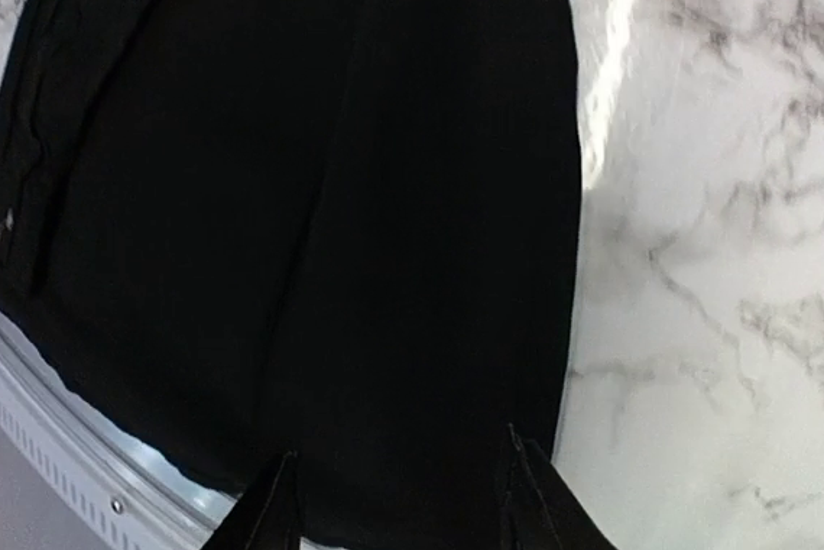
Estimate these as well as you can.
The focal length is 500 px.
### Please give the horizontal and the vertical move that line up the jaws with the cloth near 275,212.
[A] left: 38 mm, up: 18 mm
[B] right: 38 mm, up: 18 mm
[A]

